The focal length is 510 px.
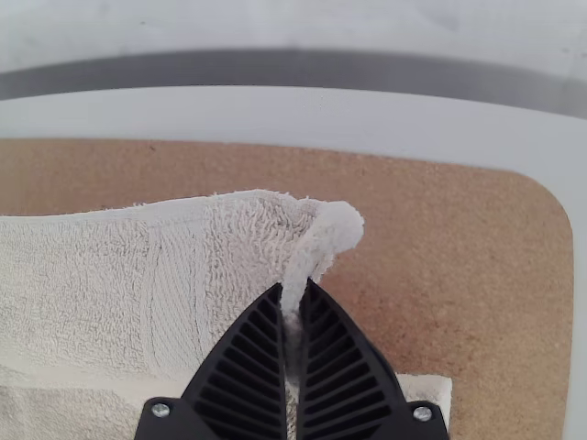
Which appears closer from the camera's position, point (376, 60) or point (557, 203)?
point (557, 203)

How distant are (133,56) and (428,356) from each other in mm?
650

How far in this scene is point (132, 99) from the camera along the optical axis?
360 mm

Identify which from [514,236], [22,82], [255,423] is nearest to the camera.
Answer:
[255,423]

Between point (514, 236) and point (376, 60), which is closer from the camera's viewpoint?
point (514, 236)

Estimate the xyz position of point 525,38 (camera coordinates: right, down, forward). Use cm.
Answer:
(27.9, -24.0, 52.5)

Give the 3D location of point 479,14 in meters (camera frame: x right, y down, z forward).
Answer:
(0.214, -0.259, 0.515)

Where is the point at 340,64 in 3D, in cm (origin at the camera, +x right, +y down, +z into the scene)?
(5.5, -22.6, 65.2)

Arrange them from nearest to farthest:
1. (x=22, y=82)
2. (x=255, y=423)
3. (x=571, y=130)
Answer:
(x=255, y=423), (x=571, y=130), (x=22, y=82)

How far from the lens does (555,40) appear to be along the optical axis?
0.511 m

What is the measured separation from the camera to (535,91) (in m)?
0.599

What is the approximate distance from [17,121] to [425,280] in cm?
36.5

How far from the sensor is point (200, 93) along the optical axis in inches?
13.72

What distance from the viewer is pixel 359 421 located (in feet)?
0.323

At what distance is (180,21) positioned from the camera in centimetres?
61.9

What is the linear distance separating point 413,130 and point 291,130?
0.254 ft

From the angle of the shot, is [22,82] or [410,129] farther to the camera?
[22,82]

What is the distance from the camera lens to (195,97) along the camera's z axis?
1.138ft

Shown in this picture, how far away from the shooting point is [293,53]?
649 millimetres

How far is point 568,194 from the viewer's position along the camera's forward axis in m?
0.269

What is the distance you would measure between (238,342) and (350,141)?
205 millimetres

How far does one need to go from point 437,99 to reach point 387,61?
13.28 inches
